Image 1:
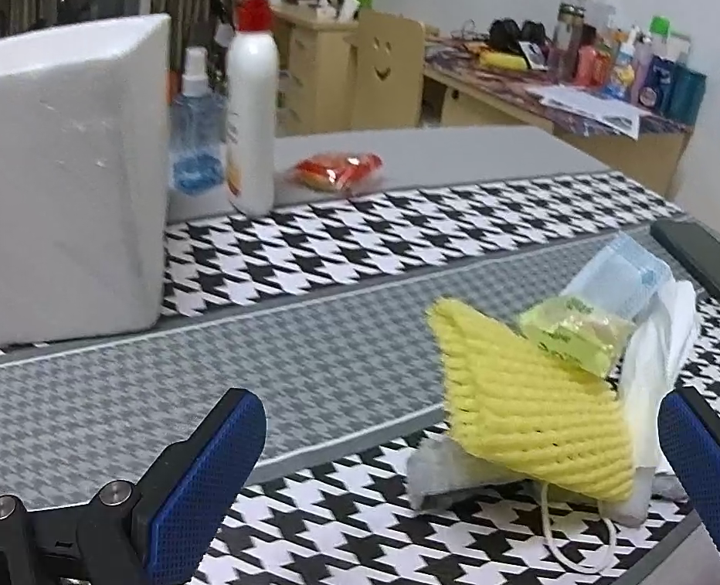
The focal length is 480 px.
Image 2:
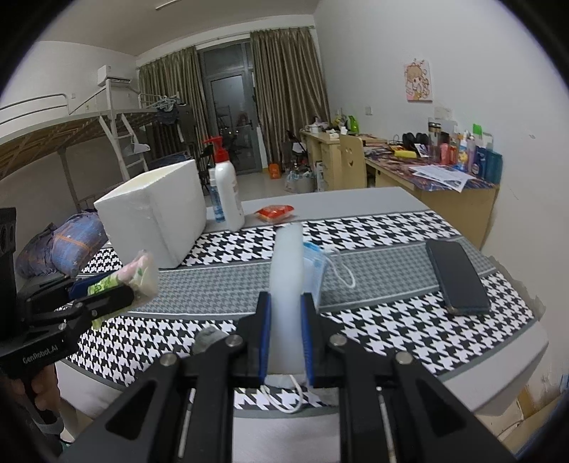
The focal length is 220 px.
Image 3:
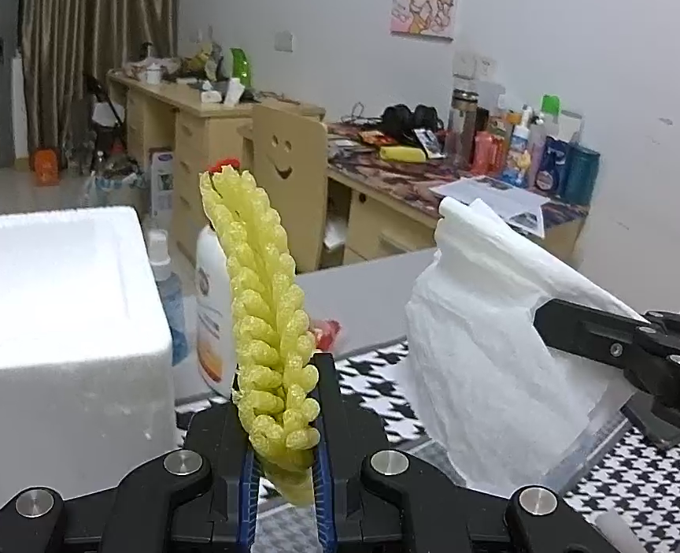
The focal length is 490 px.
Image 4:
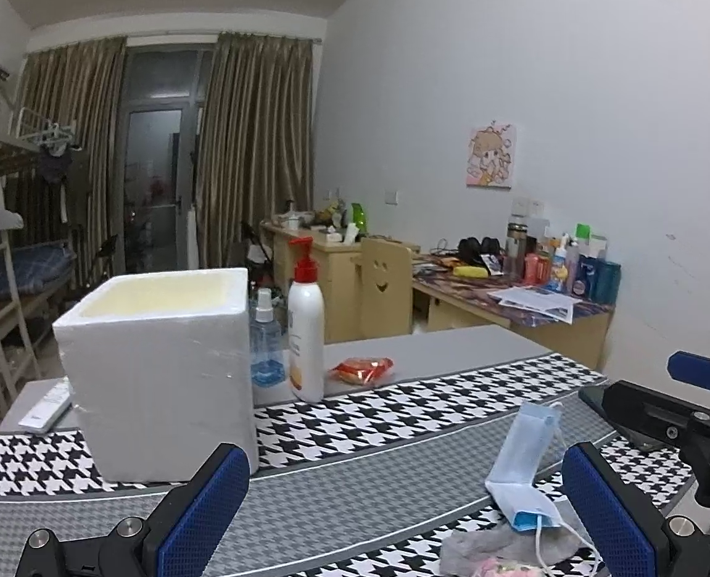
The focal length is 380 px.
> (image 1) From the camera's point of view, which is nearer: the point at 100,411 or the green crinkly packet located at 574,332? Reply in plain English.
The green crinkly packet located at 574,332 is closer to the camera.
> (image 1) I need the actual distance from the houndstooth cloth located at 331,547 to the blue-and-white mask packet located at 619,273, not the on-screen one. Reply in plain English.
It's about 201 mm.
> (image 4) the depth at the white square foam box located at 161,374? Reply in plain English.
About 269 mm.
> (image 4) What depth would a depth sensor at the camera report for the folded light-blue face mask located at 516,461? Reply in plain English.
Roughly 296 mm from the viewpoint.
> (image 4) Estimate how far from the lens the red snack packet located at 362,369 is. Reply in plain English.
Maybe 504 mm.
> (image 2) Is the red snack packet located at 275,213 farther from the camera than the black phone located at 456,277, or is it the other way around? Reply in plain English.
That's the red snack packet.
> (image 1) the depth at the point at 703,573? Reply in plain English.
Looks like 151 mm.
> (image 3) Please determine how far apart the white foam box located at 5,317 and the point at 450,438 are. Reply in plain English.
Roughly 312 mm in a straight line.
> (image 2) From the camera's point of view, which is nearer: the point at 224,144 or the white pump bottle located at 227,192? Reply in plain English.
The white pump bottle located at 227,192 is the nearer one.
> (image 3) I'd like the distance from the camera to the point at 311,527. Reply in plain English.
About 298 mm from the camera.
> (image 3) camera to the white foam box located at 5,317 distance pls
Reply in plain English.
297 mm.
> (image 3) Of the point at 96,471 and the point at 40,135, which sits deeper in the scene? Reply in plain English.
The point at 40,135 is the more distant one.
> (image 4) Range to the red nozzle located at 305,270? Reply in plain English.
Depth: 435 mm.
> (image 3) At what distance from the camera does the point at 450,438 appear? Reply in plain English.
I'd estimate 205 mm.
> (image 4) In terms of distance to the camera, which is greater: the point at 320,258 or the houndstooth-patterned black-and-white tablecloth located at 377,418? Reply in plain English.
the point at 320,258
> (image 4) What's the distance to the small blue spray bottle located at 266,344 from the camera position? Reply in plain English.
Approximately 483 mm.
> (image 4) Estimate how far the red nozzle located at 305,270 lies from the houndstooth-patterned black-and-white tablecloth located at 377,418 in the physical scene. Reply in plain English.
190 mm
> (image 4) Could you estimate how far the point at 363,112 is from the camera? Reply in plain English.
Depth: 2792 mm.
